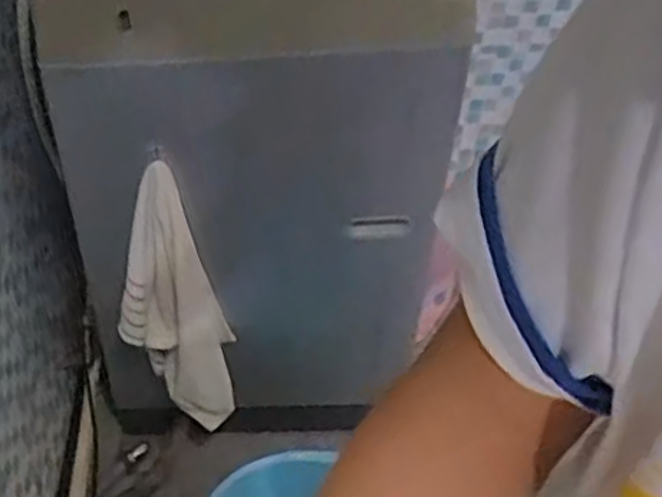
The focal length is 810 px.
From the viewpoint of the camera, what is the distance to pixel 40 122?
1.37 m

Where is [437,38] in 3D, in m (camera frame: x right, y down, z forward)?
(0.123, -0.256, 1.061)

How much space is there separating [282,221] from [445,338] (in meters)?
0.86

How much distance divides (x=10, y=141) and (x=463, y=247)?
106.9 cm

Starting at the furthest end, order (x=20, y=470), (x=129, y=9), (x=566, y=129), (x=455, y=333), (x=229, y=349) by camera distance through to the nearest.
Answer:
(x=229, y=349)
(x=20, y=470)
(x=129, y=9)
(x=455, y=333)
(x=566, y=129)

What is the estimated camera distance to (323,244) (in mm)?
1318

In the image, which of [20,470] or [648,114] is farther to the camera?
[20,470]

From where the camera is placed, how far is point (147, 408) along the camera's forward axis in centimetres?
158.9

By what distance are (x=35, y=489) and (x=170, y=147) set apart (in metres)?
0.59

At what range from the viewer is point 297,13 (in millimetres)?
1035

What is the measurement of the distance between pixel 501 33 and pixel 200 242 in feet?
2.61

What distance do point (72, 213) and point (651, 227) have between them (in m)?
1.31

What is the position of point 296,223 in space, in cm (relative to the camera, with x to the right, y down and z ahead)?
(-5.7, -3.7, 125.6)

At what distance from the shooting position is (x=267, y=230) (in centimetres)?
124.6

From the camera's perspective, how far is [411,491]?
1.206 ft

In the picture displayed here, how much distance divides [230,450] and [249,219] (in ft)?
1.95

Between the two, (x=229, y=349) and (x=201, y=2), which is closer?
(x=201, y=2)

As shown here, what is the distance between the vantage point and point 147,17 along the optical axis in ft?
3.25

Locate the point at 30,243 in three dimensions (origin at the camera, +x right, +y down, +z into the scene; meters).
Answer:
(-0.512, -0.011, 1.326)

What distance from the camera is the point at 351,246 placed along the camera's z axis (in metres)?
1.35

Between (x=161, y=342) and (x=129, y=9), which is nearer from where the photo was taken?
(x=129, y=9)

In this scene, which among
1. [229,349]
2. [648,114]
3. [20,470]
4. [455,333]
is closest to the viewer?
[648,114]

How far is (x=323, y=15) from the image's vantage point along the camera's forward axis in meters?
1.02
